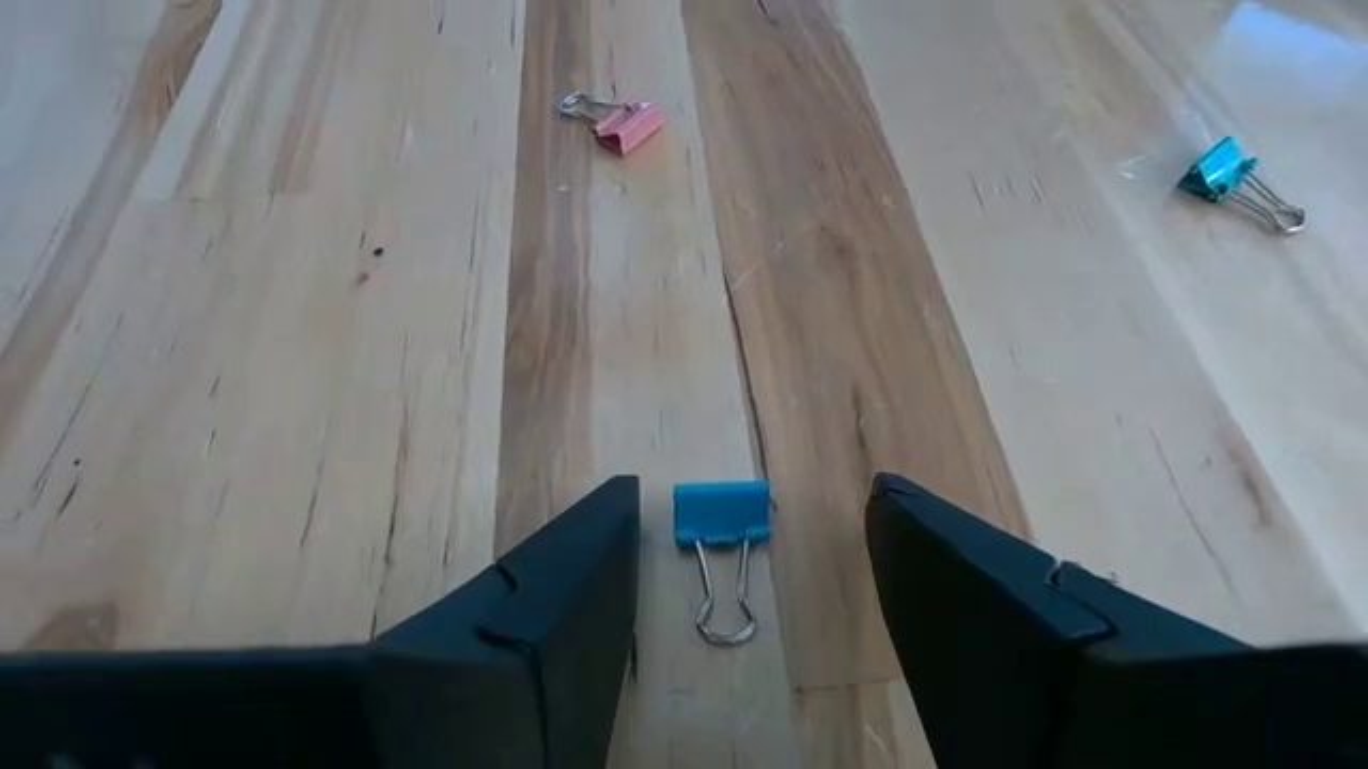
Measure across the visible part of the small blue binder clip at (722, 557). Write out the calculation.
Physical size ~ 2.5 cm
Endpoints: (722, 483), (722, 644)
Apparent size = 644 - 483 = 161 px
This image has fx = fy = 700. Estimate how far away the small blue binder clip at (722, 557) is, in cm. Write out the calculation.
Depth = focal length * physical size / apparent size = 700 * 2.5 / 161 = 10.9 cm
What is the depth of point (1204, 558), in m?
0.11
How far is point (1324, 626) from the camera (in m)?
0.10
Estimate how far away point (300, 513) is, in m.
0.12
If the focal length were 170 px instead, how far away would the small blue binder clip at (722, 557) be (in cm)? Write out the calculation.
Depth = focal length * physical size / apparent size = 170 * 2.5 / 161 = 2.6 cm
